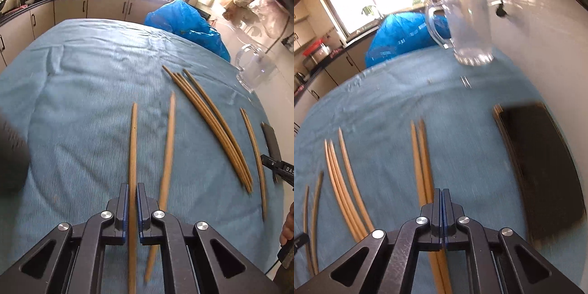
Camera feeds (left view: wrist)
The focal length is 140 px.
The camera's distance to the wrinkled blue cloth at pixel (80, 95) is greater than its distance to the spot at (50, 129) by 0.027 metres.
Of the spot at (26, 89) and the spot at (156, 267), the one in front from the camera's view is the spot at (156, 267).
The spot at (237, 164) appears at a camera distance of 0.179 metres.
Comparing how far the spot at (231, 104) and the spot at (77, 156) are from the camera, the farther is the spot at (231, 104).
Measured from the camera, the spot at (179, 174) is 0.149 metres away.
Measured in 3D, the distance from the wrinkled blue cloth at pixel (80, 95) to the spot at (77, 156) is 0.080 metres.
